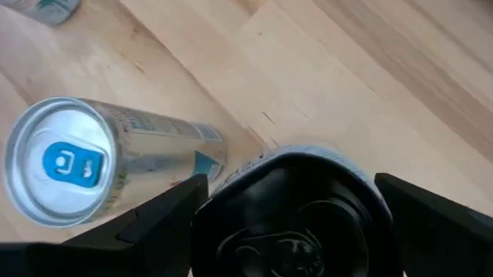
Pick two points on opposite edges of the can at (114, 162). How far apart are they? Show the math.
True size ≈ 4.5 cm
Edge pixels: (114, 105), (114, 210)
Size in pixels = 210 - 105 = 105 px
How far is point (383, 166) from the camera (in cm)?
21.6
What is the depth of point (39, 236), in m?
0.268
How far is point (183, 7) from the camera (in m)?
0.252
